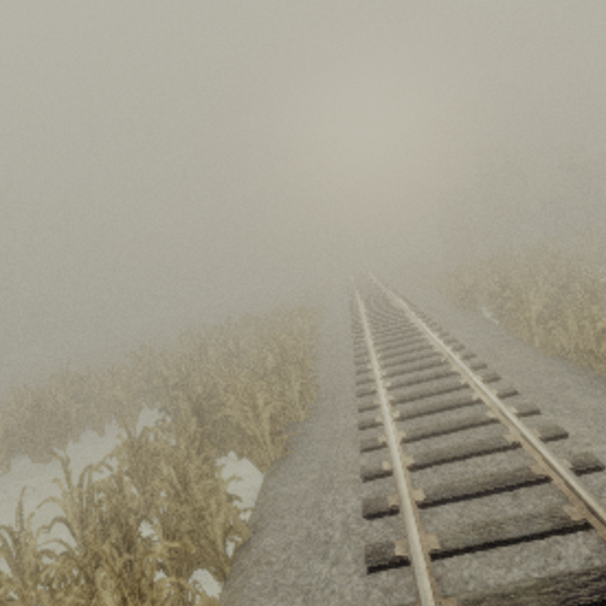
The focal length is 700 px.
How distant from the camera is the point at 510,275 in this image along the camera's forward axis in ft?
73.1

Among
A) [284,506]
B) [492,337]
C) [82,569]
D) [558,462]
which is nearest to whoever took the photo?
[82,569]

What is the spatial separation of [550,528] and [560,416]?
3.50 metres

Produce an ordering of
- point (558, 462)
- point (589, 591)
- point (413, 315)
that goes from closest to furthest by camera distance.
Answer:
point (589, 591), point (558, 462), point (413, 315)

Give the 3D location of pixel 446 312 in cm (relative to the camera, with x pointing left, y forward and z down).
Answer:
(-469, 2472, 8)

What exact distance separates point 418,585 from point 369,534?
180cm

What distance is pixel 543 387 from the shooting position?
475 inches

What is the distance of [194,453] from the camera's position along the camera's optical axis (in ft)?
39.7

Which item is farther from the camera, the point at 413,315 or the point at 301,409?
the point at 413,315

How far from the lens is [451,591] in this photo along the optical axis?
6.27 m

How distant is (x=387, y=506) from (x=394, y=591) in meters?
1.75

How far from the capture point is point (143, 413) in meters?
23.5

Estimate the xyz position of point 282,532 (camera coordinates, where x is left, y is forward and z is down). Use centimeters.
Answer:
(30, 882, 252)

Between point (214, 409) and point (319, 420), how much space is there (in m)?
2.50

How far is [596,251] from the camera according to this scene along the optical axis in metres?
30.5

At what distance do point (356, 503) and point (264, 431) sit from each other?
382 cm

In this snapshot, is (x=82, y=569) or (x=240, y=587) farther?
(x=240, y=587)

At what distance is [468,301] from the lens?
987 inches

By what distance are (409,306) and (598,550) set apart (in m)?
21.5

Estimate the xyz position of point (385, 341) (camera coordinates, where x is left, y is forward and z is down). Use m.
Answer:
(-2.15, 20.22, 0.85)

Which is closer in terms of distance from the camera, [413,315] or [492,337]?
[492,337]

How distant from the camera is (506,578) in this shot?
6283mm
